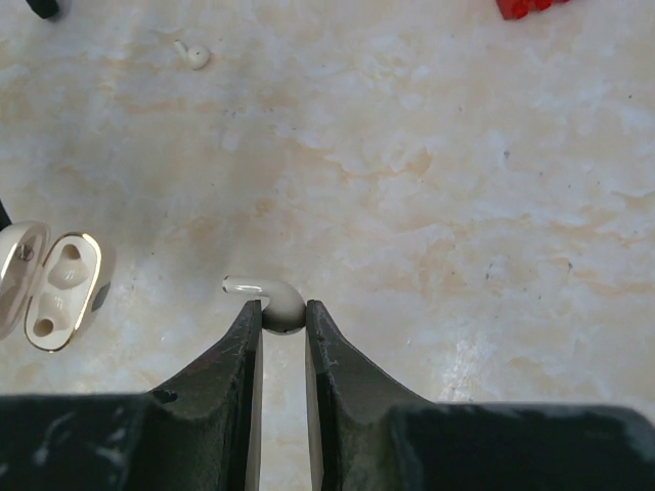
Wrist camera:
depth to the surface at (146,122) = 0.326 m
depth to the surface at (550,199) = 0.301 m
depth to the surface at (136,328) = 0.308 m
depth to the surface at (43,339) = 0.179 m
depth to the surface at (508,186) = 0.304 m
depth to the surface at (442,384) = 0.292 m
